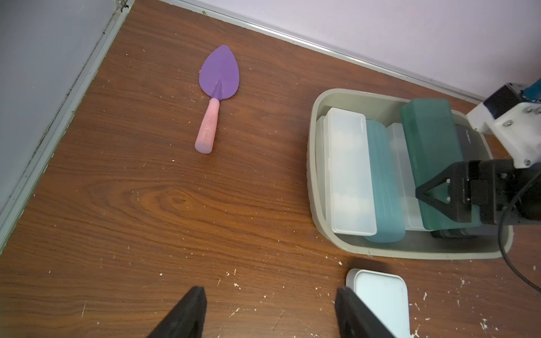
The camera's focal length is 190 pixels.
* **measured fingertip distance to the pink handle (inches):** 10
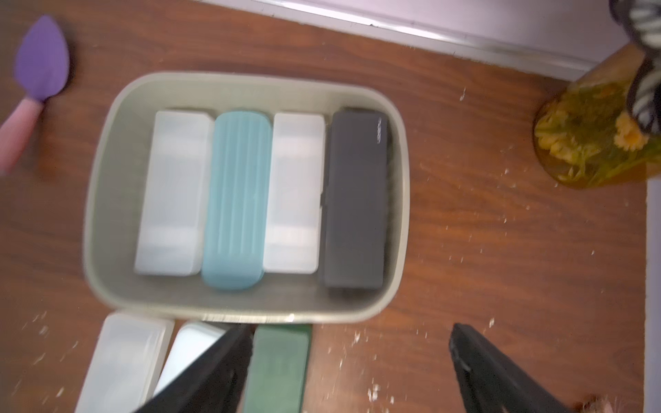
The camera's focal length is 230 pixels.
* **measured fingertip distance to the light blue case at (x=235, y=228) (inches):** 10
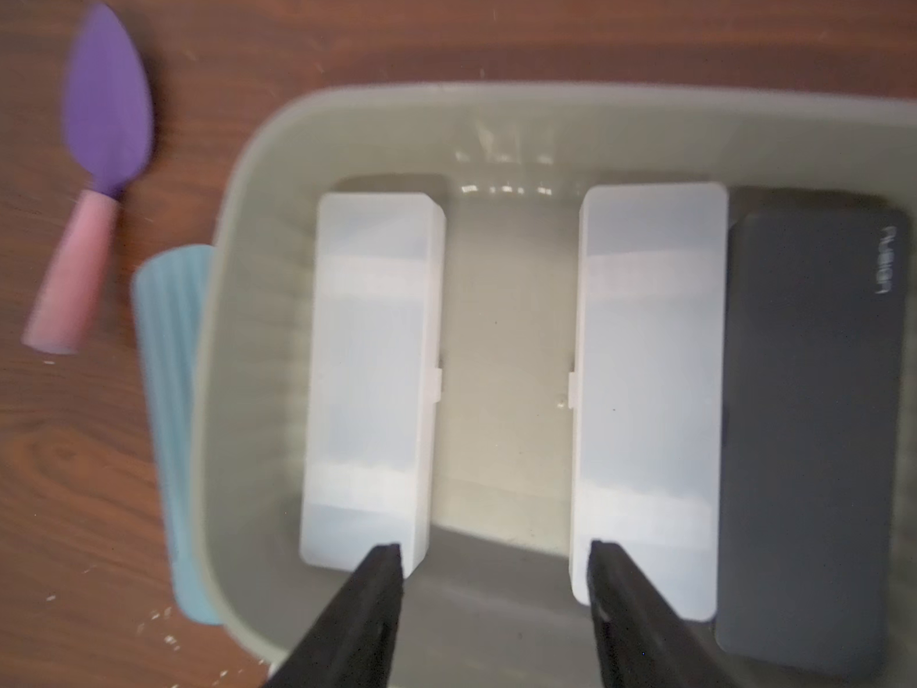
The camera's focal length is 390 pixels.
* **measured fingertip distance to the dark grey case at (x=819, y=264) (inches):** 8
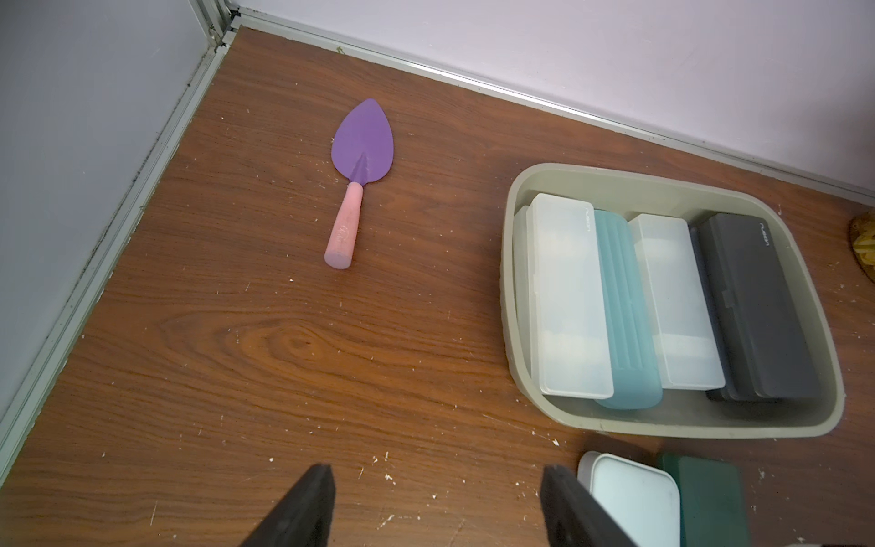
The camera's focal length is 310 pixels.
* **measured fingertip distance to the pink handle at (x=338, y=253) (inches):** 10
